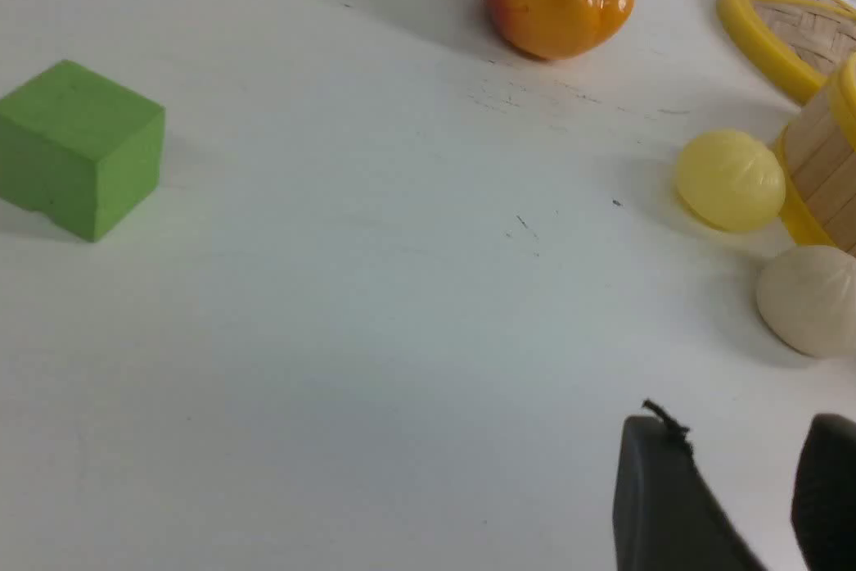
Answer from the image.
Operator: With fake shallow focus locked on the nearest part of the scene, which of the green cube @ (74, 147) or the off-white bun @ (817, 300) would look softer? Return JSON.
Robot: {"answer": "the off-white bun"}
Operator: Picture a shutter sliding up over the image from the bottom. Which gets covered first: the green cube @ (74, 147) or the off-white bun @ (817, 300)? Return JSON.
Robot: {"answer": "the off-white bun"}
Operator: If I put my fingers on the left side of the green cube @ (74, 147), from the camera's view, are they between the green cube @ (74, 147) and the pale yellow bun @ (731, 181)? Return JSON.
Robot: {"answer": "no"}
Operator: Suppose a radar at the camera lens pinged once. Would the echo off the pale yellow bun @ (731, 181) arrive before the echo off the green cube @ (74, 147)? Return JSON.
Robot: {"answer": "no"}
Operator: If a person looks straight into the lens, is the off-white bun @ (817, 300) on their right side relative to the green cube @ (74, 147)? Return JSON.
Robot: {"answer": "no"}
